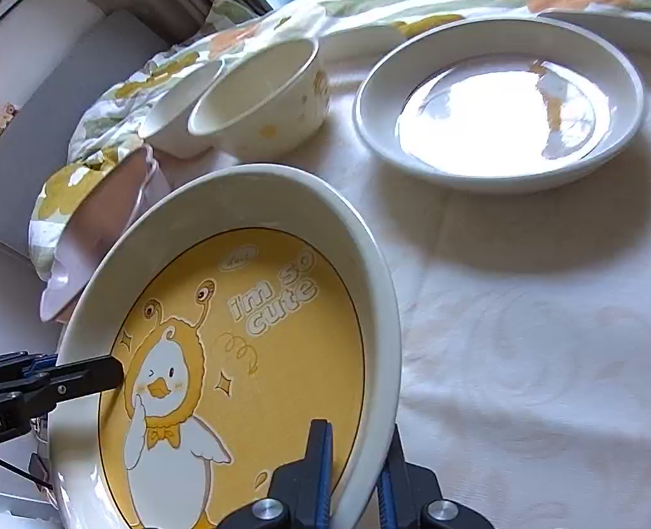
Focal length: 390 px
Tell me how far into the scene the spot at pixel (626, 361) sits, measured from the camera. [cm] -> 11.3 cm
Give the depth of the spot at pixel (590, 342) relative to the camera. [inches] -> 4.9 in
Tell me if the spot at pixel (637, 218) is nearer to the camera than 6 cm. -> no
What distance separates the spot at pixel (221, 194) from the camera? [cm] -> 17.0 cm
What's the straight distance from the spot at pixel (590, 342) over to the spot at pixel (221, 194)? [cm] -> 16.6 cm
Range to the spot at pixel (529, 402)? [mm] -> 125 mm
